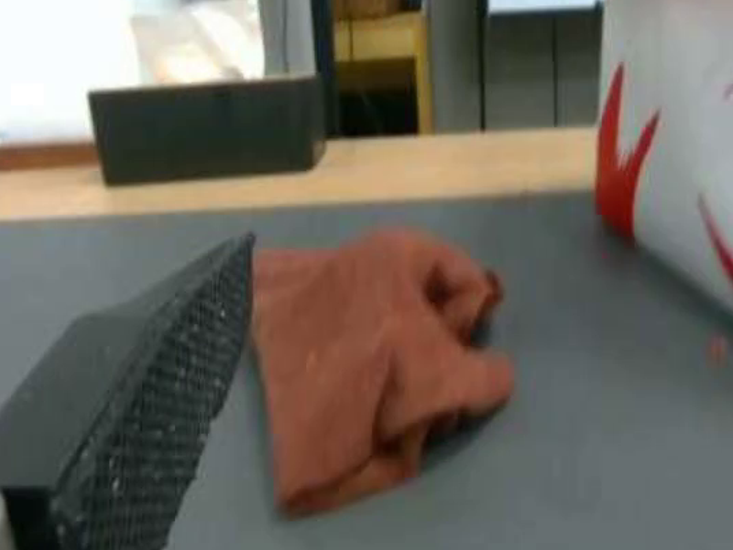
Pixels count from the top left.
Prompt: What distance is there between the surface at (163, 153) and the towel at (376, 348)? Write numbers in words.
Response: fifty-five centimetres

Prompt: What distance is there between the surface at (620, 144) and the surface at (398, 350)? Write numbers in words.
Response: twenty-six centimetres

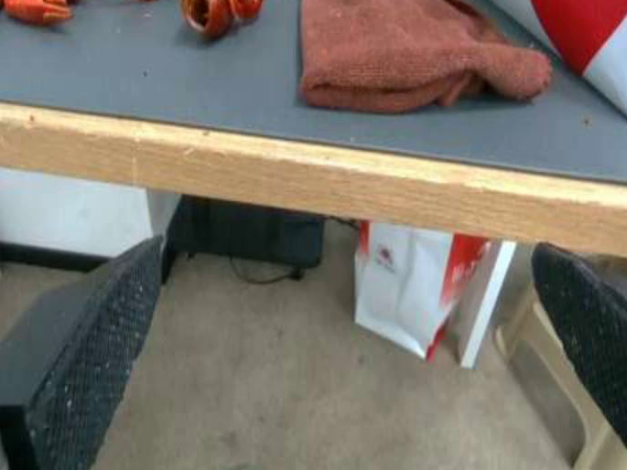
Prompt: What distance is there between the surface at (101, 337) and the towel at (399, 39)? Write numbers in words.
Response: nineteen centimetres

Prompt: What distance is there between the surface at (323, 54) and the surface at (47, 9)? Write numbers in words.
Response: seventeen centimetres

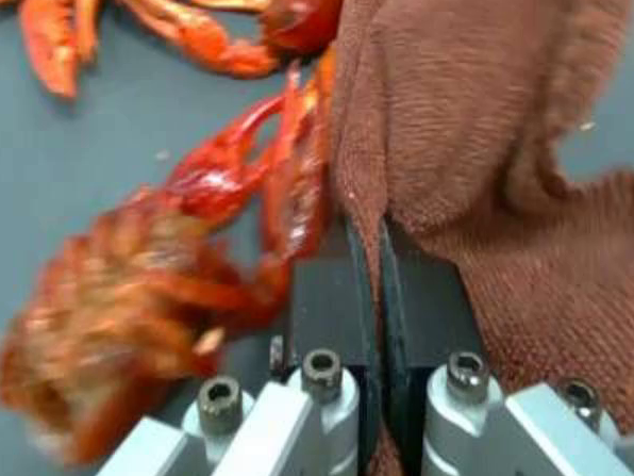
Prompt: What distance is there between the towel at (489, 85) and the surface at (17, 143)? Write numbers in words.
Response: twelve centimetres

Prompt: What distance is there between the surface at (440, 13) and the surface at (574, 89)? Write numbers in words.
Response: four centimetres

